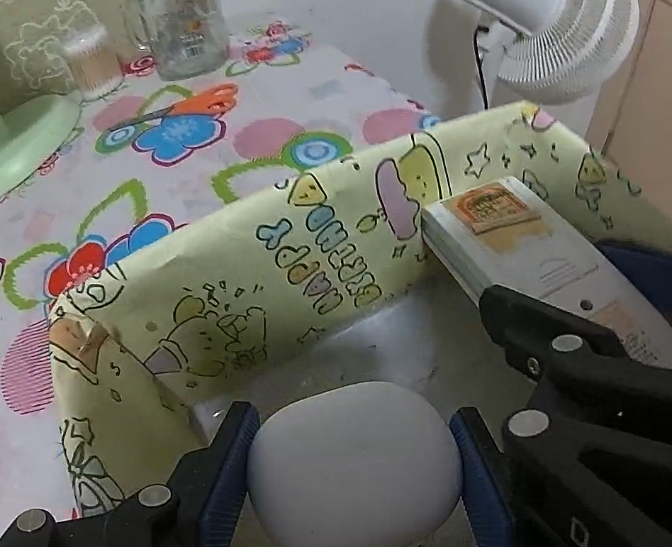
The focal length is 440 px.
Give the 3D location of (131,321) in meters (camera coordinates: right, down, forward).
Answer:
(-0.065, 0.014, 0.127)

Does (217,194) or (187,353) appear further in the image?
(217,194)

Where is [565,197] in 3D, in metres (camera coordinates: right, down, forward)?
(0.091, -0.031, 0.155)

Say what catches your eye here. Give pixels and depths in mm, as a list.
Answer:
- smooth rounded white plastic case (355, 472): 92 mm

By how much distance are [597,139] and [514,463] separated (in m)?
1.295

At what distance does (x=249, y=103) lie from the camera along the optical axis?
353 millimetres

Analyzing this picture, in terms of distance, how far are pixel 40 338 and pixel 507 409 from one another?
0.266 m

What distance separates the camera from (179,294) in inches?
5.19

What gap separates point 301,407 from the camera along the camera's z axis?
0.105 metres

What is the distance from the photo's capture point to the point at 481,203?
6.20 inches

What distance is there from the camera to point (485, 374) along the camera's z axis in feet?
0.604

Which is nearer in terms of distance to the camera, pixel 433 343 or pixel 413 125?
pixel 433 343

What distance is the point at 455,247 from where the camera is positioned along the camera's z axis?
14.8 cm

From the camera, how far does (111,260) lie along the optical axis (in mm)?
258

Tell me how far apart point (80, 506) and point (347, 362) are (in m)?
0.134

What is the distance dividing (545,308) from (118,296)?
0.120m

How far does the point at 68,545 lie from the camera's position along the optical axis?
59 mm

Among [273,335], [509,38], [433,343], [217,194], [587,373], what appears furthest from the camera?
[509,38]
